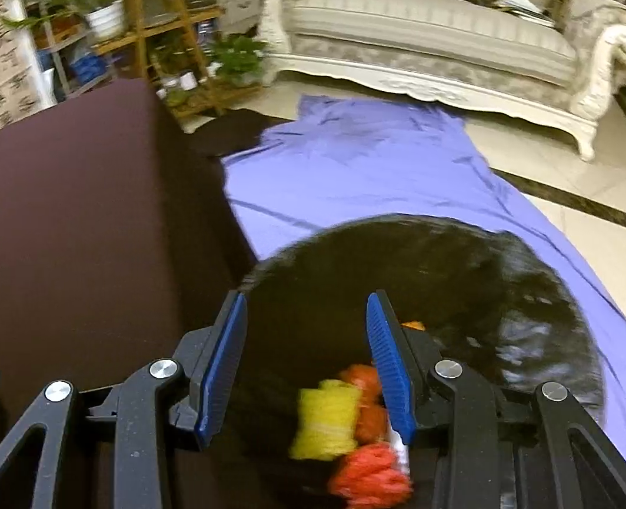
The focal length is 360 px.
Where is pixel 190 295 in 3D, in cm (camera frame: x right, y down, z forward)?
(-6.4, 2.2, 18.4)

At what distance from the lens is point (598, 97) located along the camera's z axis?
1001 millimetres

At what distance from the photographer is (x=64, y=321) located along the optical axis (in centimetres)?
15.1

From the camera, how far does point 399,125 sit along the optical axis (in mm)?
1380

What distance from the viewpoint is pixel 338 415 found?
285 millimetres

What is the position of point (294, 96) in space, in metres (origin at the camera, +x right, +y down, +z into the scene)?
(-0.087, -0.740, 1.594)

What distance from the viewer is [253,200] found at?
3.705 feet

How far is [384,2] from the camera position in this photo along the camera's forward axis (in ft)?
3.94

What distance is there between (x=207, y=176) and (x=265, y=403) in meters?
0.31

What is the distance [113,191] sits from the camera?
0.22 meters

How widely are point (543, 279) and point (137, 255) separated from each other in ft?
0.91

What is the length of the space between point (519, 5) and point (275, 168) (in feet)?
4.55

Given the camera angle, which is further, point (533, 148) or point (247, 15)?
point (247, 15)

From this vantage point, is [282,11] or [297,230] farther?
[282,11]

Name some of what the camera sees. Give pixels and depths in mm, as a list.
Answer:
- black-lined bin (513,296): 259 mm

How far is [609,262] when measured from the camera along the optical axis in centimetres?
88.4

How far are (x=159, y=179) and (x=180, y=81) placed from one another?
1462mm

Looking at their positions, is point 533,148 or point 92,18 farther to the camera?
point 533,148
